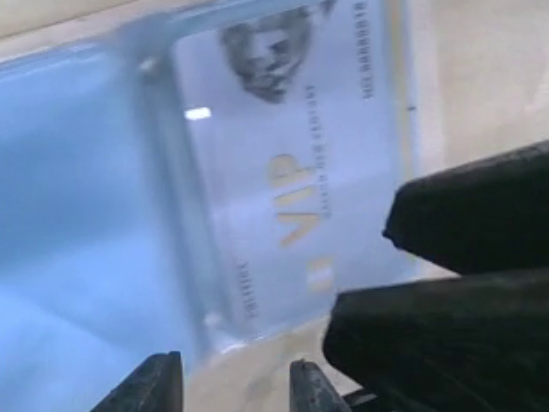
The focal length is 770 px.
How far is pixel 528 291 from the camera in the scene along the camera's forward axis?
101 mm

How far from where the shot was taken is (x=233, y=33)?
19.0 cm

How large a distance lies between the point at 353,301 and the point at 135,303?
10.1 cm

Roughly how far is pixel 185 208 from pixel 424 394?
0.102 m

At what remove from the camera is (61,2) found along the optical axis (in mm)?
171

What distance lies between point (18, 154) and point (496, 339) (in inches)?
4.69

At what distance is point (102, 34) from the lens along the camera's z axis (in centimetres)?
17.6

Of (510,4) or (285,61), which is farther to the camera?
(510,4)

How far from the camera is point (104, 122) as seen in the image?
18.2 centimetres

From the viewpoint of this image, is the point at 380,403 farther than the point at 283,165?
Yes

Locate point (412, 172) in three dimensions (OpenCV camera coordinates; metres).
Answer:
(0.041, -0.010, 0.231)

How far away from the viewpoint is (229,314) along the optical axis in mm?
220

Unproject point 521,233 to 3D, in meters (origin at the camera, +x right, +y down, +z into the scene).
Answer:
(0.042, 0.005, 0.130)

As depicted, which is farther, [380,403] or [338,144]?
[380,403]

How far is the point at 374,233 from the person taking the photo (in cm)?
23.3

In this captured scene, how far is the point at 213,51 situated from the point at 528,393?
117mm

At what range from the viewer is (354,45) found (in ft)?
0.678

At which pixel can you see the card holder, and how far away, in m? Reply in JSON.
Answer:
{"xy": [25, 214], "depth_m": 0.182}
